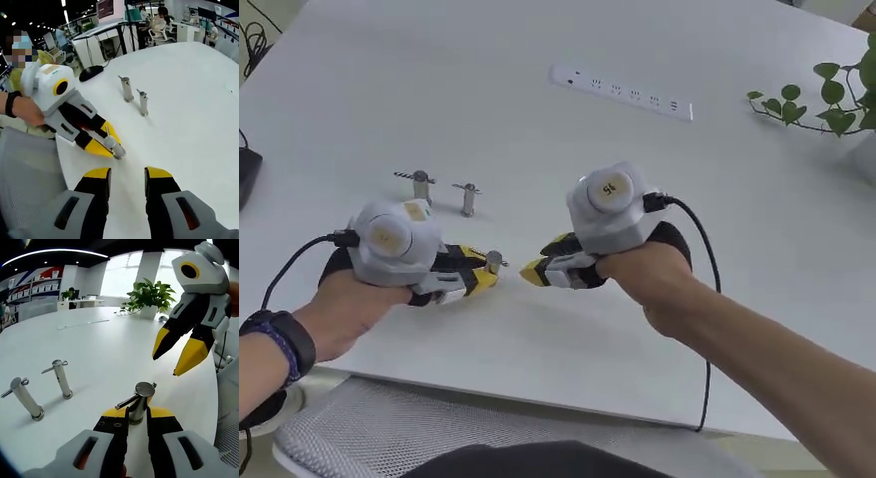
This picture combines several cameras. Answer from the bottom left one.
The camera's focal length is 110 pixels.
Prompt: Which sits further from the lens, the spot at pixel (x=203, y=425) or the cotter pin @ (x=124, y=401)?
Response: the spot at pixel (x=203, y=425)

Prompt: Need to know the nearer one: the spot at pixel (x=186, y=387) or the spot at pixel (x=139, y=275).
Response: the spot at pixel (x=186, y=387)

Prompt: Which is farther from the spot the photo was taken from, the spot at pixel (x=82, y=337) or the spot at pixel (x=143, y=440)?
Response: the spot at pixel (x=82, y=337)

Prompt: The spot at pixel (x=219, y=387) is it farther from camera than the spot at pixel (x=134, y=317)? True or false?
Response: false

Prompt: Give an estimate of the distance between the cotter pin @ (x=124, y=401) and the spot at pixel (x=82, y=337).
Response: ~29.6 cm

